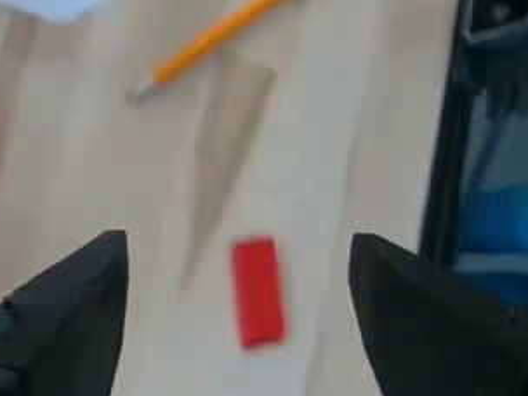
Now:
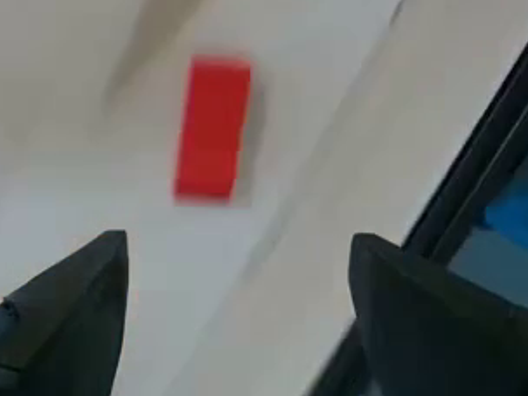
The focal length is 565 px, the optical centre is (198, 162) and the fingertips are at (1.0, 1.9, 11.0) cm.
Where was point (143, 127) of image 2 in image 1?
[209, 301]
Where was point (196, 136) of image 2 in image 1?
[247, 297]
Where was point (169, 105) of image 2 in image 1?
[222, 281]
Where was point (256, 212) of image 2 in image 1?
[301, 346]
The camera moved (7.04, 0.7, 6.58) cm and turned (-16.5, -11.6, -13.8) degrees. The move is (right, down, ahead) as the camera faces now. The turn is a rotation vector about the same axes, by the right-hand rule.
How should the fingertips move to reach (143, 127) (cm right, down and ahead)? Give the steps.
Match in image 1: (209, 301)
Lens distortion: small
With the camera's turn undone = (209, 301) rotated by (16.5, 11.6, 13.8) degrees = (309, 150)
Parallax in x = 309 - 143 = 166 px
Pixels from centre = 309 - 198 = 111 px
Depth = (focal length * move right - pixels from centre * move ahead) / parallax = (565 * 7.04 - 111 * 6.58) / 166 = (3977.6 - 730.38) / 166 = 3247.22 / 166 = 19.6 cm
Right of the camera = (x - centre x) * depth / focal length = (143 - 198) * 19.6 / 565 = -1.9 cm
Down from the camera = (y - centre y) * depth / focal length = (127 - 162) * 19.6 / 565 = -1.2 cm
Offset = (right, down, depth) - fingertips = (-1.9, -1.2, 19.6) - (1.0, 1.9, 11.0) = (-2.9, -3.1, 8.6) cm
Is that point where the fingertips would close? no
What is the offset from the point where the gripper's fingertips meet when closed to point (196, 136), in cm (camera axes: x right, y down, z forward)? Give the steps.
Match in image 1: (247, 297)
Lens distortion: small
With the camera's turn undone = (247, 297) rotated by (16.5, 11.6, 13.8) degrees = (348, 156)
Parallax in x = 348 - 196 = 152 px
Pixels from centre = 348 - 198 = 150 px
Depth = (focal length * move right - pixels from centre * move ahead) / parallax = (565 * 7.04 - 150 * 6.58) / 152 = (3977.6 - 987) / 152 = 2990.6 / 152 = 19.7 cm
Right of the camera = (x - centre x) * depth / focal length = (196 - 198) * 19.7 / 565 = -0.1 cm
Down from the camera = (y - centre y) * depth / focal length = (136 - 162) * 19.7 / 565 = -0.9 cm
Offset = (right, down, depth) - fingertips = (-0.1, -0.9, 19.7) - (1.0, 1.9, 11.0) = (-1.1, -2.8, 8.7) cm
Is that point where the fingertips would close? no
